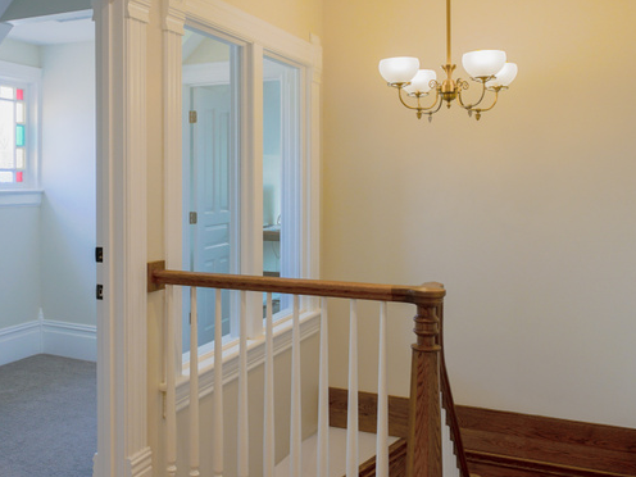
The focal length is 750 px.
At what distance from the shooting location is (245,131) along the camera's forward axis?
3683mm

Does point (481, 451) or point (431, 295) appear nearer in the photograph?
point (431, 295)

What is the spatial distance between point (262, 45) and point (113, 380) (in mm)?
1913

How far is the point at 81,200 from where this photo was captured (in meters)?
5.18

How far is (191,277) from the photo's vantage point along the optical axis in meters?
2.69

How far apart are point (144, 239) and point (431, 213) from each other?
2210 mm

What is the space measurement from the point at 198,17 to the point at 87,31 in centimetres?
212

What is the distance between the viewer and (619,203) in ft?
13.6

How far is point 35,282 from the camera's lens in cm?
525

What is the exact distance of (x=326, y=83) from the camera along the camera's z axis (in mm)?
4604

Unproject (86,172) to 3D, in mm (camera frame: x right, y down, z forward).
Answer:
(-1658, -472, 5152)

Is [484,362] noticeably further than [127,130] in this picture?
Yes

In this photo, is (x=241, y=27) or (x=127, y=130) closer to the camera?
(x=127, y=130)

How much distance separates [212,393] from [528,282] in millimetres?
1951

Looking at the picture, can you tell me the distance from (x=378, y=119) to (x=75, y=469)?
8.48 feet

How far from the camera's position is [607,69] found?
410 centimetres

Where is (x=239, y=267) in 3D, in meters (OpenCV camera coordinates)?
(-0.40, 0.14, 3.75)

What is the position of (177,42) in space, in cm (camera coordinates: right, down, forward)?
(-55, -77, 285)

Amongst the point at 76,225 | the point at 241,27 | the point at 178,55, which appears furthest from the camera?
the point at 76,225

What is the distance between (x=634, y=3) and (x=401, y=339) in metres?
2.15

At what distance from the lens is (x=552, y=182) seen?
4237mm

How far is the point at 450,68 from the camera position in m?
3.53

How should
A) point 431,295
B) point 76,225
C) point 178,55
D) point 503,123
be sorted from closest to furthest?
point 431,295 < point 178,55 < point 503,123 < point 76,225
